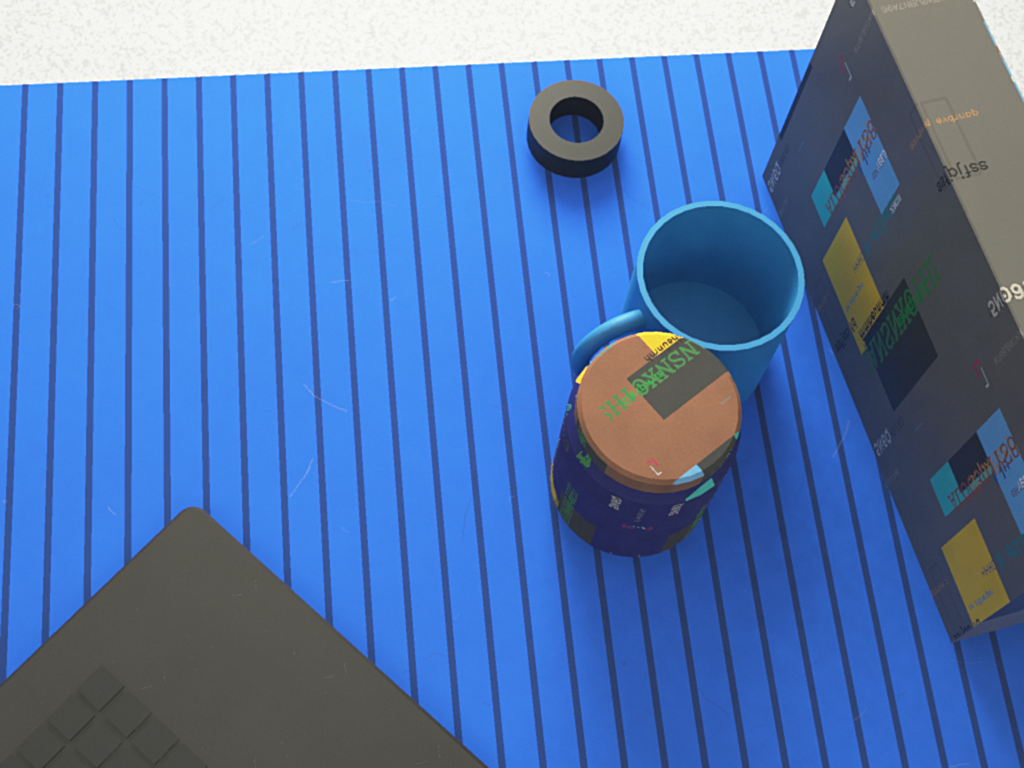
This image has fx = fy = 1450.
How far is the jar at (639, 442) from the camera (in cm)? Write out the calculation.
Physical span ≈ 8.1 cm
Edge pixels: (563, 421), (728, 468)
Span in the image = √((728 − 563)² + (468 − 421)²) = 172 px
Distance from the camera = focal length × physical span ÷ span in the image = 1450 × 8.1 ÷ 172 = 68.3 cm
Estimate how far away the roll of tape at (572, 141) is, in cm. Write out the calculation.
Physical span ≈ 5.9 cm
Edge pixels: (567, 176), (582, 81)
Span in the image = √((582 − 567)² + (176 − 81)²) = 96 px
Distance from the camera = focal length × physical span ÷ span in the image = 1450 × 5.9 ÷ 96 = 89.1 cm
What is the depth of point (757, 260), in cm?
77.5
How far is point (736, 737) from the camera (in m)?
0.72
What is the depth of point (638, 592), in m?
0.75
